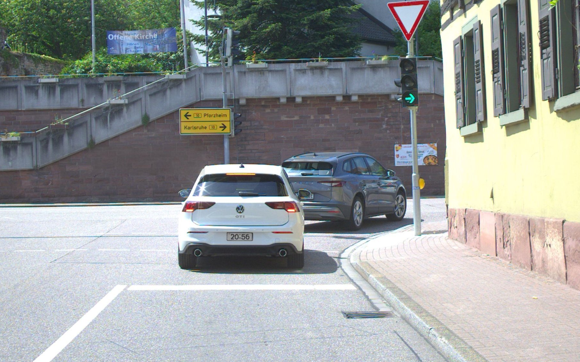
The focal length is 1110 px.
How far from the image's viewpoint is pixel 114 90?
46.3m

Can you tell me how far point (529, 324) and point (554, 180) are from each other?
3.25m

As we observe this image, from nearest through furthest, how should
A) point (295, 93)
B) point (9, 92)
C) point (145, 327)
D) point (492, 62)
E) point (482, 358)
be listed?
point (482, 358) → point (145, 327) → point (492, 62) → point (295, 93) → point (9, 92)

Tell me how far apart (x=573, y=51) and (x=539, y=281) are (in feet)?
8.30

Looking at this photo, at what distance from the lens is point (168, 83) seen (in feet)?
142

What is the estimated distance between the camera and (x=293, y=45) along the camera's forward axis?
48194 mm

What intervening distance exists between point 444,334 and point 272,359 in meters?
1.49

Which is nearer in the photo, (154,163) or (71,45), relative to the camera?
(154,163)

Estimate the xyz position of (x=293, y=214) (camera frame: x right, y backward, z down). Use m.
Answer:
(0.04, -14.69, 0.44)

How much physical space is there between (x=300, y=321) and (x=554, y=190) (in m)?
3.55

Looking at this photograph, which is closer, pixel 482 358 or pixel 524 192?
pixel 482 358

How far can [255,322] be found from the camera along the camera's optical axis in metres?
10.3

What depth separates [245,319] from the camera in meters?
10.3

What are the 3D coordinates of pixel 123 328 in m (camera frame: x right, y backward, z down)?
(-1.49, -9.89, 1.31)

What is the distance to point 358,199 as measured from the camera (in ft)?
73.6

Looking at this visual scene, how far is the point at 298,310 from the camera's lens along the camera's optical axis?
11144 millimetres

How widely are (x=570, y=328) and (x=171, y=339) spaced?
129 inches

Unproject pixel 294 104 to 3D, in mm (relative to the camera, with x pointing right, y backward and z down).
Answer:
(184, -43849, -3032)

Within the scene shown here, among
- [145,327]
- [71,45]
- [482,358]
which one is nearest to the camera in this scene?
[482,358]

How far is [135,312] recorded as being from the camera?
35.8 ft

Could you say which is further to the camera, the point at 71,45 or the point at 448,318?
the point at 71,45

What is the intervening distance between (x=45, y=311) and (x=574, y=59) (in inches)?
231

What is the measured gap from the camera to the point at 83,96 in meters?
46.3
